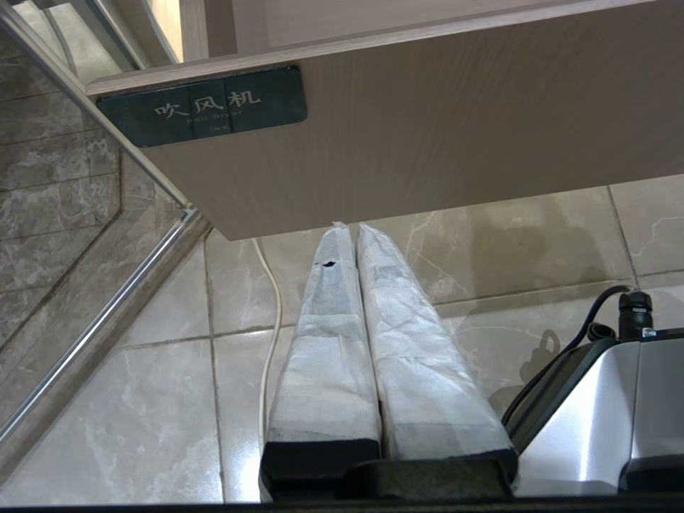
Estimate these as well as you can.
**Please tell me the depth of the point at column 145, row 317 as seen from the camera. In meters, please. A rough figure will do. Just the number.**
0.60

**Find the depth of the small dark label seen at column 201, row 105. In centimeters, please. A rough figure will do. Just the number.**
23

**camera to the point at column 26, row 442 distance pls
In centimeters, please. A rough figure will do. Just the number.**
54

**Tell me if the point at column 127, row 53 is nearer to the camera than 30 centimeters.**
nope

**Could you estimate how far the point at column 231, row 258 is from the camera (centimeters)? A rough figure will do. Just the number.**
64

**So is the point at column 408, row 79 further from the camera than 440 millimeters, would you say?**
nope

